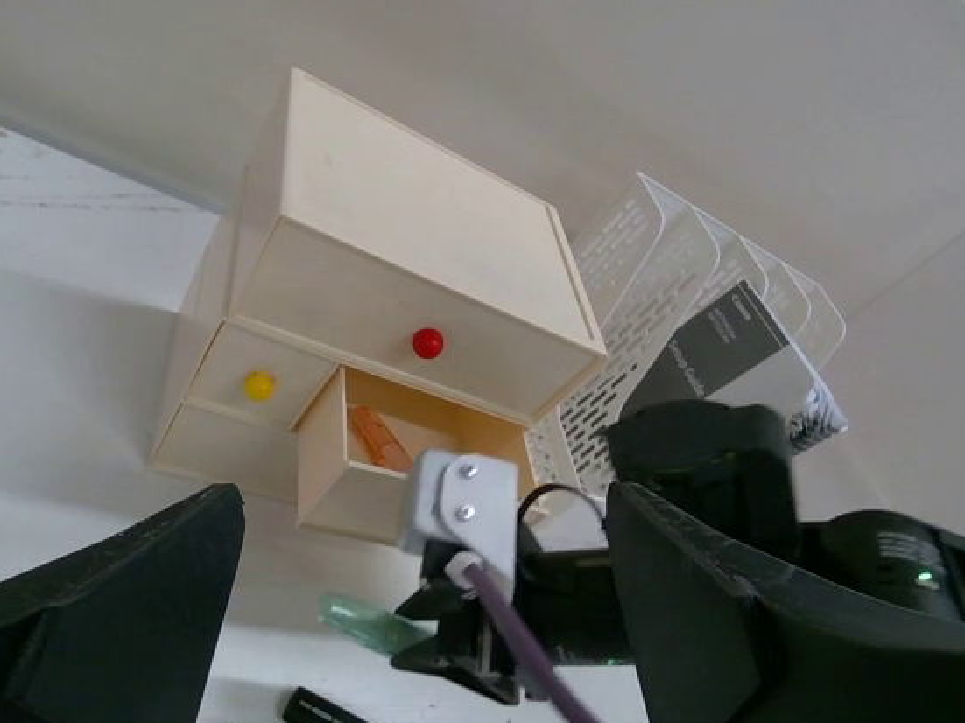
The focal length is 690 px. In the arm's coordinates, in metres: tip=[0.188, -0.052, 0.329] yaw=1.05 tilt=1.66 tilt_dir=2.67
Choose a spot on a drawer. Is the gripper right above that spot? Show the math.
Drawer: at (240, 352)
Where the gripper would land: below the image
Error right in the image ≈ -0.022 m
Error up in the image ≈ 0.225 m
Image right, in the arm's axes = (cos(yaw), sin(yaw)) = (cos(1.05), sin(1.05)) = (0.498, 0.867)
Image up, in the arm's axes = (-sin(yaw), cos(yaw)) = (-0.867, 0.498)
Move = error right × image right + error up × image up = -0.022 × (0.498, 0.867) + 0.225 × (-0.867, 0.498) = (-0.206, 0.093) m
Goal = tip + move = (0.188, -0.052) + (-0.206, 0.093) = (-0.018, 0.041) m
Length of the move = √((-0.206)² + 0.093²) = 0.226 m
Lined up (within 0.02 m)? 0.226 ≥ 0.02, so no
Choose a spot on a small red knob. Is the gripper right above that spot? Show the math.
Small red knob: at (428, 338)
Where the gripper would land: below the image
Error right in the image ≈ 0.071 m
Error up in the image ≈ 0.231 m
Image right, in the arm's axes = (cos(yaw), sin(yaw)) = (cos(1.05), sin(1.05)) = (0.498, 0.867)
Image up, in the arm's axes = (-sin(yaw), cos(yaw)) = (-0.867, 0.498)
Move = error right × image right + error up × image up = 0.071 × (0.498, 0.867) + 0.231 × (-0.867, 0.498) = (-0.165, 0.177) m
Goal = tip + move = (0.188, -0.052) + (-0.165, 0.177) = (0.023, 0.125) m
Length of the move = √((-0.165)² + 0.177²) = 0.242 m
Lined up (within 0.02 m)? 0.242 ≥ 0.02, so no
